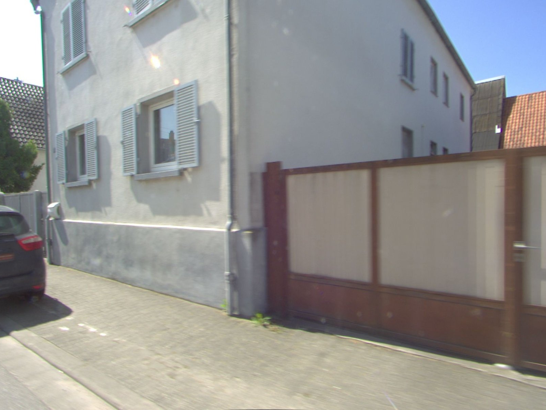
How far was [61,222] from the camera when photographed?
26.7 feet

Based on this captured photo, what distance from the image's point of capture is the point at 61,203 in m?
8.27

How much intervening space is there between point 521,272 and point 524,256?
0.14 metres

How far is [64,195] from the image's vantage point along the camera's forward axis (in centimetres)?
818

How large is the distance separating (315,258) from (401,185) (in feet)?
4.23

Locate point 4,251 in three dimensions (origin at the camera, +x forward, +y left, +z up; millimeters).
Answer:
(4722, 3876, -639)

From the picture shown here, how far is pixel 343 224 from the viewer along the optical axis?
12.6 ft

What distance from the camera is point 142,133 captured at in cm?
585

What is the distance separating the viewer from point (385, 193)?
3.55m

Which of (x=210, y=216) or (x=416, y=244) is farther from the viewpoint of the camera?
(x=210, y=216)

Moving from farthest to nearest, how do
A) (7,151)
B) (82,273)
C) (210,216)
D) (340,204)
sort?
(7,151)
(82,273)
(210,216)
(340,204)

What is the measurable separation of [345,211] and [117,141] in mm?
4762

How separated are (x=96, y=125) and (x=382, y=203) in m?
6.01

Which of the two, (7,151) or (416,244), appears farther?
(7,151)

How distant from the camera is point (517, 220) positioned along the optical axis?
2.87m

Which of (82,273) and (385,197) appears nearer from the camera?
(385,197)

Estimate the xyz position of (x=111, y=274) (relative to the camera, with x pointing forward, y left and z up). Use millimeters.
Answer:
(6578, 3225, -1327)

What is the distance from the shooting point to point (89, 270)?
7279mm

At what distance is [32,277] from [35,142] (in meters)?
14.9

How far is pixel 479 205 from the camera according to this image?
10.0ft

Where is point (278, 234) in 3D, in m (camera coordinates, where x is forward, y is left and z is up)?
(4.27, -0.07, -0.36)

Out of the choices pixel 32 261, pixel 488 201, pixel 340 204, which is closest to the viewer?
pixel 488 201

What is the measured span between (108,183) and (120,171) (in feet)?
1.79
